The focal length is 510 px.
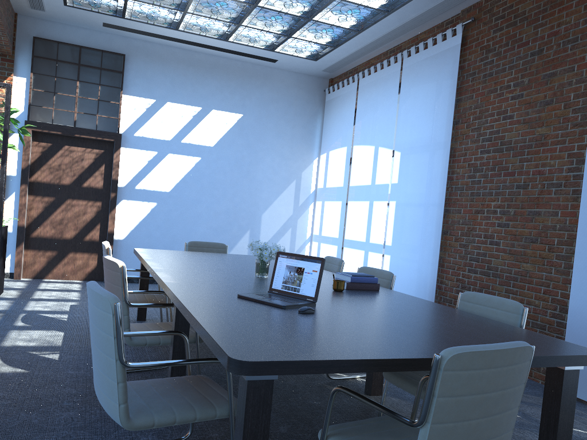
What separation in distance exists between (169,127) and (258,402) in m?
7.45

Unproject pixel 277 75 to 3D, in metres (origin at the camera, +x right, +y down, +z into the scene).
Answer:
(-0.29, -2.98, 9.19)

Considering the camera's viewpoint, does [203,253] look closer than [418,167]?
Yes

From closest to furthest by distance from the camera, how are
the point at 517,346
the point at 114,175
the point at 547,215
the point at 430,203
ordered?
the point at 517,346, the point at 547,215, the point at 430,203, the point at 114,175

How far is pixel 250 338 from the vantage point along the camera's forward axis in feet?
6.62

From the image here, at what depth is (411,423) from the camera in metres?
1.74

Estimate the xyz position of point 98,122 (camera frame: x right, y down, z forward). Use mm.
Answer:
(-3107, -1875, 8108)

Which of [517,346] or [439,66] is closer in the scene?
[517,346]

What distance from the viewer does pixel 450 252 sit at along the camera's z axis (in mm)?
6000

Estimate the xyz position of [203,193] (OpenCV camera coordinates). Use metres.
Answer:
(-1.56, -0.81, 8.85)

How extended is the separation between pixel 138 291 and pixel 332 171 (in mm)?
5625

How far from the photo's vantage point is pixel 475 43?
19.2 feet

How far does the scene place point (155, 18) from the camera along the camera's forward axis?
734 centimetres

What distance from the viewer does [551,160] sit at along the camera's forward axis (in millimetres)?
4755

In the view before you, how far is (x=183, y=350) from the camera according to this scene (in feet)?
11.0

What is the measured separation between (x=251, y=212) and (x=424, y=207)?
12.1 ft

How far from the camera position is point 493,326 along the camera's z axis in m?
2.82

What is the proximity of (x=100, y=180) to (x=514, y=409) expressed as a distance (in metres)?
7.66

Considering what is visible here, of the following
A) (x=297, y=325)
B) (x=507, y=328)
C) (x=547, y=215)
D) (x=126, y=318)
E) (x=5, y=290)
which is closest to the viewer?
(x=297, y=325)

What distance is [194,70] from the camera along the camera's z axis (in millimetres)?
8643

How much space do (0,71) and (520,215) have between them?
7.42 meters

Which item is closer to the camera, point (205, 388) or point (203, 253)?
point (205, 388)

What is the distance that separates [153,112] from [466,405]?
779cm
